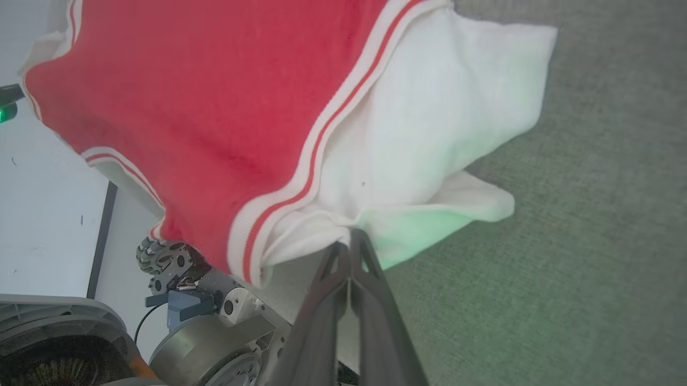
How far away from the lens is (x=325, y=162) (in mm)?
125

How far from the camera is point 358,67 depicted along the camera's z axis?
12.1 cm

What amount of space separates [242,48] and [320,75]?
59 millimetres

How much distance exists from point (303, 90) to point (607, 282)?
0.160 m

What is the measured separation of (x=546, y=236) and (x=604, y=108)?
0.055 metres

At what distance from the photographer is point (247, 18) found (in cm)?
15.4

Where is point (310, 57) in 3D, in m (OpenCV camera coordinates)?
(-0.016, -0.069, 0.137)

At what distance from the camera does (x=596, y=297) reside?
10.6 cm

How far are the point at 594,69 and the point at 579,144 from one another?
1.18 inches

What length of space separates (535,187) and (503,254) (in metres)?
0.033

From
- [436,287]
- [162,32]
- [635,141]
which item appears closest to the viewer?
[635,141]

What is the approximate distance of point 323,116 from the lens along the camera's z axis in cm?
12.9

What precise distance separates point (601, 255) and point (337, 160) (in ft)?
0.383

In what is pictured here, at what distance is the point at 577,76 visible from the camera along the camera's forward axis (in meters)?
0.103

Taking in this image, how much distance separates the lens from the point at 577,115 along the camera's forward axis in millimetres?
104

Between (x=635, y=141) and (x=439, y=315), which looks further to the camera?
(x=439, y=315)

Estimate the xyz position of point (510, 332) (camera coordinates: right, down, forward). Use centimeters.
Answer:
(7.8, 6.6, 12.1)

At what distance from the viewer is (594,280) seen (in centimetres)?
10.6

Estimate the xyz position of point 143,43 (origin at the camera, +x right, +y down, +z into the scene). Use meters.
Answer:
(-0.149, -0.111, 0.194)

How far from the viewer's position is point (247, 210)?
12.2cm

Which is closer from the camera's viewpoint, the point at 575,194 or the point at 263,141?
the point at 575,194

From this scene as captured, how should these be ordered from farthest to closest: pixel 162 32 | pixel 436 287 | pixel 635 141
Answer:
pixel 162 32 > pixel 436 287 > pixel 635 141

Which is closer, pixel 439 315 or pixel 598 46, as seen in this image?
pixel 598 46
